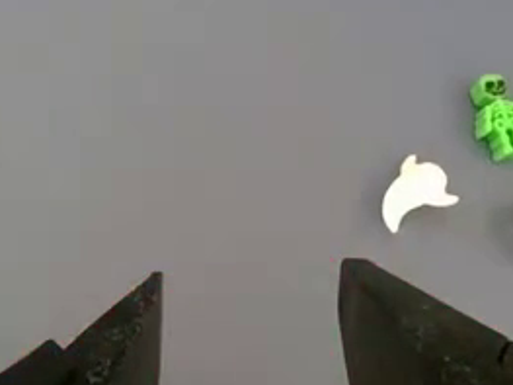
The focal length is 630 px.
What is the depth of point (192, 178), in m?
0.242
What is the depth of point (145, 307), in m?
0.087
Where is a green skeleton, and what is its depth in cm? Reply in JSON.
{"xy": [500, 116], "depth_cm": 24.7}
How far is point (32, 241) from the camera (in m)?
0.231
